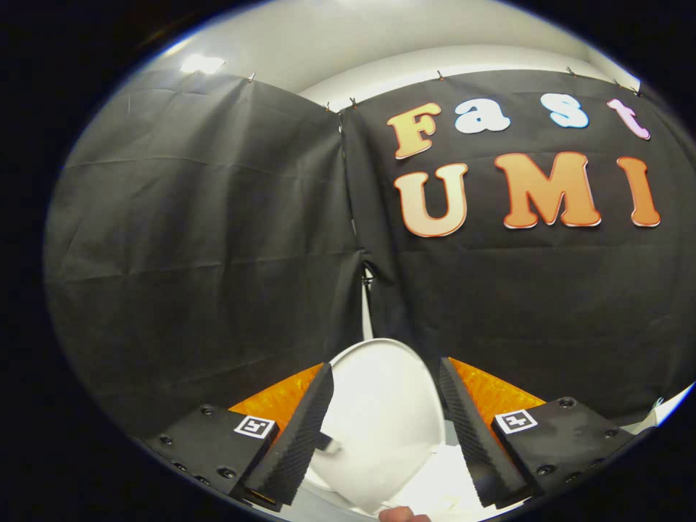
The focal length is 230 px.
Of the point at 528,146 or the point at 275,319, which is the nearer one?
the point at 528,146

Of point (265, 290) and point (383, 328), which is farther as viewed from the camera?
point (383, 328)

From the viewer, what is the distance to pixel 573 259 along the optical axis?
49.4 centimetres

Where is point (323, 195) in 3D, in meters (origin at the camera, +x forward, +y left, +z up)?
(1.099, 0.126, 0.364)

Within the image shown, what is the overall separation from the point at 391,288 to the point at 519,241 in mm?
657

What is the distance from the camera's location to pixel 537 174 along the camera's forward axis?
547mm

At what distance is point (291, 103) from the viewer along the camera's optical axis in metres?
0.93

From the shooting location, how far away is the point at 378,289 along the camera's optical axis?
1.21 meters

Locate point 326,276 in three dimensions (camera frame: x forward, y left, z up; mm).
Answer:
(1091, 101, -83)

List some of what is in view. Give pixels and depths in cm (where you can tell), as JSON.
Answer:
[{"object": "small grey bumper", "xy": [326, 443]}, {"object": "black cloth wall", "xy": [206, 254], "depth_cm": 71.9}, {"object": "white toilet lid", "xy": [380, 420]}]

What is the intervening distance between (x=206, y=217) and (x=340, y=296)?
0.74m

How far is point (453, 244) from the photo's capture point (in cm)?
84.7

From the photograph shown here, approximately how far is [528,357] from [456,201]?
30.55 inches

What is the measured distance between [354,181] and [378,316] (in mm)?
831

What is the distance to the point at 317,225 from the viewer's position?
1.07 m

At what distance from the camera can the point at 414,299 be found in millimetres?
1019

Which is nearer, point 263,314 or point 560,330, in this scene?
point 560,330

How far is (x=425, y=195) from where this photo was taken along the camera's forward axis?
0.91 m
